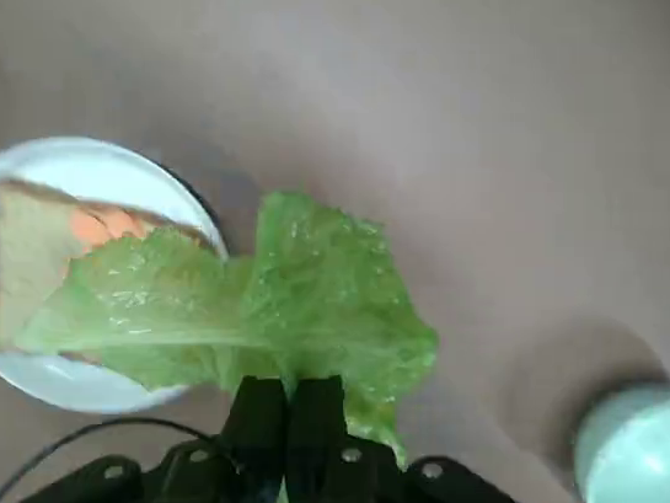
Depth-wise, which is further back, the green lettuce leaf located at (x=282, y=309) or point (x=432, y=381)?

Point (x=432, y=381).

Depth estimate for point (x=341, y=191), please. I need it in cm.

31.2 cm.

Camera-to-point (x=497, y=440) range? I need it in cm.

36.3 cm.

